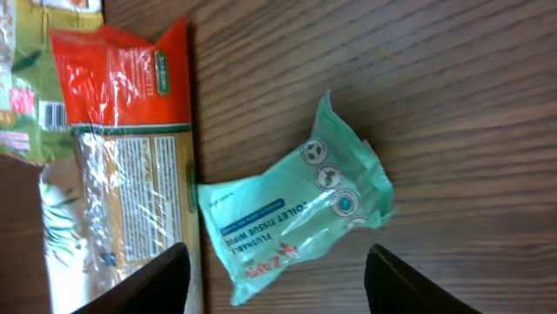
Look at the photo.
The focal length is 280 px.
Using column numbers that increase to the right, is the column of the red-ended packet near (x=122, y=96) the smaller number compared with the toilet tissue wipes packet near (x=291, y=214)? -> Yes
If the image were mirrored left to right before planning, on which side, right or left, would the red-ended packet near (x=122, y=96) appear? -> Right
